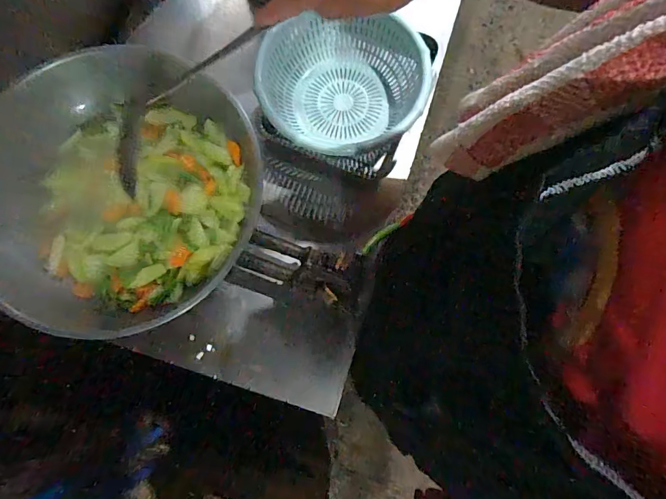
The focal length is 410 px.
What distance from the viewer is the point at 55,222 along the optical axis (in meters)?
0.615

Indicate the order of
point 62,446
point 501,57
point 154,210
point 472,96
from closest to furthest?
point 472,96 < point 154,210 < point 62,446 < point 501,57

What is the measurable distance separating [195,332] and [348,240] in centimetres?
29.9

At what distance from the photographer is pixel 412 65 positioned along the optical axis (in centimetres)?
70.1

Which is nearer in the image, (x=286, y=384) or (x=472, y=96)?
(x=472, y=96)

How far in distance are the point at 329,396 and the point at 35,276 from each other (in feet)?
1.521

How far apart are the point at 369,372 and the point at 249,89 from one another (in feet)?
1.748

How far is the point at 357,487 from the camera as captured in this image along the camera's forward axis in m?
1.222

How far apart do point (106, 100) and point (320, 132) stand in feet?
1.087

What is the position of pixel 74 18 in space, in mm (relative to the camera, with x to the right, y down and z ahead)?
(-464, -416, 760)

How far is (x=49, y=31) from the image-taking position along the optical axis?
0.754 metres

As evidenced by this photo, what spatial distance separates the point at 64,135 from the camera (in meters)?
0.616

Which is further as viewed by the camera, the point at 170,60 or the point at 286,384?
the point at 286,384

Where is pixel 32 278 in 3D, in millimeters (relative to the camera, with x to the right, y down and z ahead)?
(-421, 41, 593)

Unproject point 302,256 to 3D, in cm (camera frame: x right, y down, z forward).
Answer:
(-4.7, 1.1, 65.0)

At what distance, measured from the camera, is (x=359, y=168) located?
2.365 ft

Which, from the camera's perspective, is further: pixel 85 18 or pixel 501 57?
pixel 501 57

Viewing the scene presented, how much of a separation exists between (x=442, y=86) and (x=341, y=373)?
3.745ft

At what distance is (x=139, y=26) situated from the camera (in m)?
0.811

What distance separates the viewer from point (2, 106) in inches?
23.38

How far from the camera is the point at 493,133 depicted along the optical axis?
0.252m

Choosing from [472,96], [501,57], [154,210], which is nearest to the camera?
[472,96]

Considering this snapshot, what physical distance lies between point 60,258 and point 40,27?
460mm
